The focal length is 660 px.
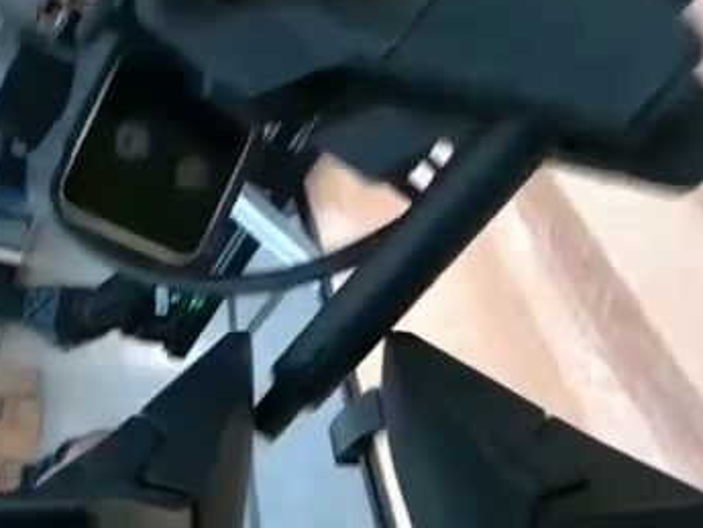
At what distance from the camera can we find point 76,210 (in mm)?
133

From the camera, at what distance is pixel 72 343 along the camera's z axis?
24.54 inches

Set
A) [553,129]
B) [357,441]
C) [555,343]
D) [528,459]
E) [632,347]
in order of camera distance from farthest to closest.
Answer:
[357,441] > [555,343] > [632,347] > [553,129] > [528,459]

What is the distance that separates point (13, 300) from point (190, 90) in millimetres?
539

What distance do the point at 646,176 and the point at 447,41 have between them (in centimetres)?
3.1

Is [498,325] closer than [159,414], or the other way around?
[159,414]

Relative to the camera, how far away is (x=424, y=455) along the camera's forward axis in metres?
0.088

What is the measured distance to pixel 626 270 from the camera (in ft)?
0.977

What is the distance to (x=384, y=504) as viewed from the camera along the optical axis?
39.6cm

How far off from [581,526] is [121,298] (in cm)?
63.7

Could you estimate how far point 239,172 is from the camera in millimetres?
149

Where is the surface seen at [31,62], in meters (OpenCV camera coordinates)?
(-0.069, -0.044, 0.132)

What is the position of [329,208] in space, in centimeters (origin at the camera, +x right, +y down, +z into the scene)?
(-2.0, -4.3, 51.9)

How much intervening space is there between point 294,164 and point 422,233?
46.6cm

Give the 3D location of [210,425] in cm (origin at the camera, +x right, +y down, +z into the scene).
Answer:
(-1.5, 1.7, 7.0)

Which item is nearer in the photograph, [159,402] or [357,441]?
[159,402]

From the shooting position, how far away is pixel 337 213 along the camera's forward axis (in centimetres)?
50.9

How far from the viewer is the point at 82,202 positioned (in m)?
0.133

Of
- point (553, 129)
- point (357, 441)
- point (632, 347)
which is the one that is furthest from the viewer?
point (357, 441)

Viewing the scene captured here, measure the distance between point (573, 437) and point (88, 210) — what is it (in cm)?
10.5

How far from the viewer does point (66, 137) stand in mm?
130

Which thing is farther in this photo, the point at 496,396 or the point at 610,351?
the point at 610,351

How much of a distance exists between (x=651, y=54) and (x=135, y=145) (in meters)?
0.098
